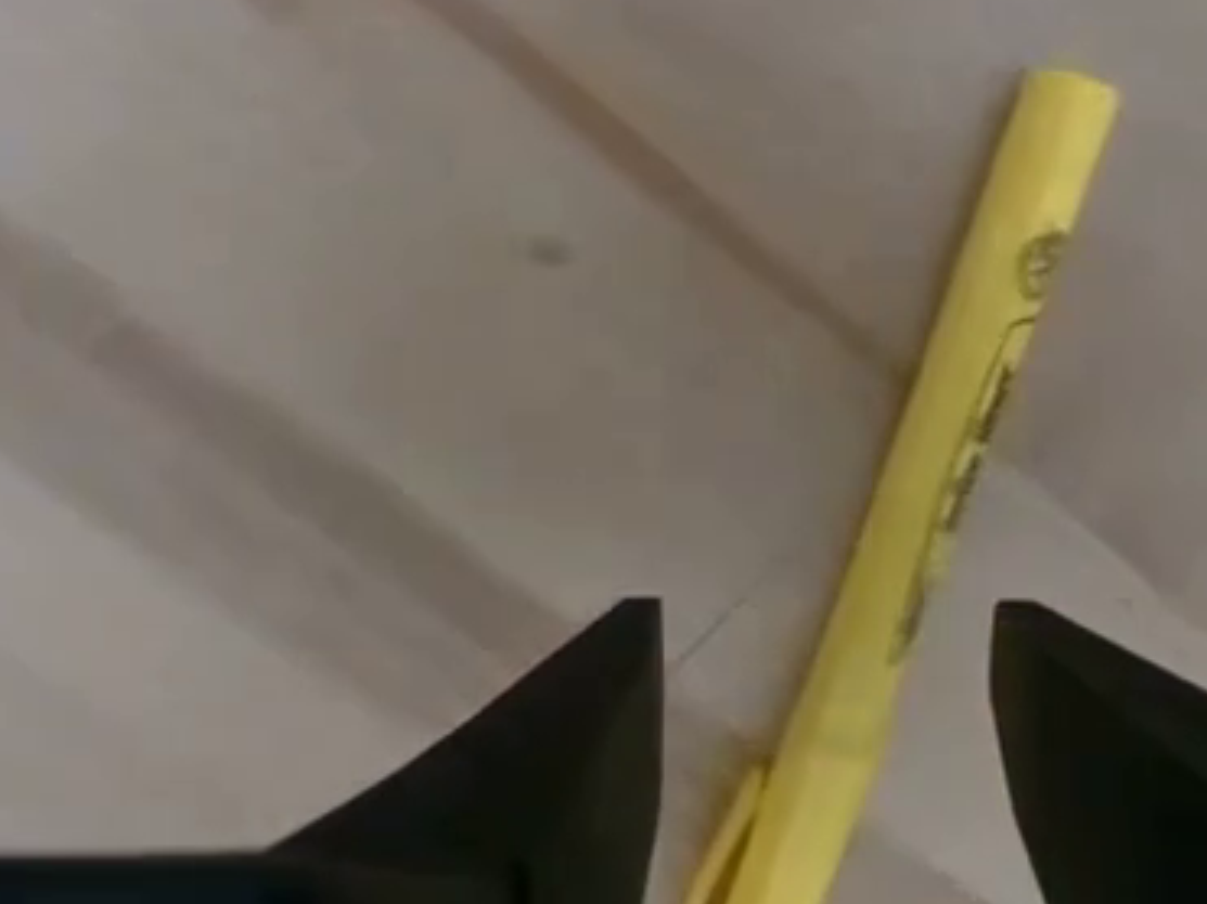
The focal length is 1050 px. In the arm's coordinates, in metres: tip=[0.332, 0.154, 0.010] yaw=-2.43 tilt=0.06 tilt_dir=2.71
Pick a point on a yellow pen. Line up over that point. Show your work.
Yellow pen: pixel (928, 534)
Where the gripper would land: (807, 567)
Error right in the picture ≈ 0.012 m
Error up in the picture ≈ 0.008 m
Picture right, in the arm's axes = (cos(yaw), sin(yaw)) = (cos(-2.43), sin(-2.43)) = (-0.757, -0.653)
Picture up, in the arm's axes = (-sin(yaw), cos(yaw)) = (0.653, -0.757)
Move = error right × picture right + error up × picture up = 0.012 × (-0.757, -0.653) + 0.008 × (0.653, -0.757) = (-0.004, -0.014) m
Target = tip + move = (0.332, 0.154) + (-0.004, -0.014) = (0.328, 0.140) m
Length of the move = √((-0.004)² + (-0.014)²) = 0.015 m
Lined up before the move (within 0.02 m)? 0.015 < 0.02, so yes
